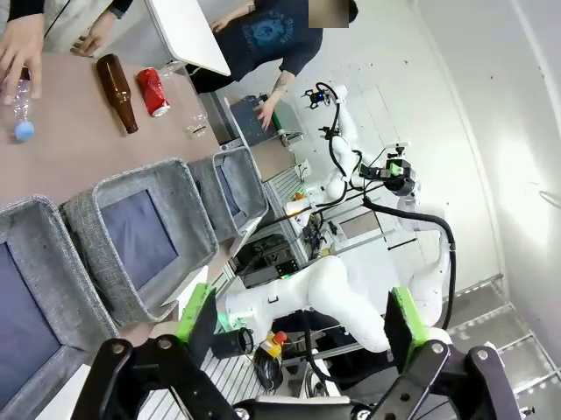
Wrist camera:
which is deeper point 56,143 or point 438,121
point 438,121
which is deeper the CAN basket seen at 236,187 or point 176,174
the CAN basket seen at 236,187
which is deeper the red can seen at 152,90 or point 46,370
the red can seen at 152,90
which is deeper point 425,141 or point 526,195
point 425,141
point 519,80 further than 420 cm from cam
nope
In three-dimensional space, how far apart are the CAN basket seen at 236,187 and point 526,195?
267.1 cm
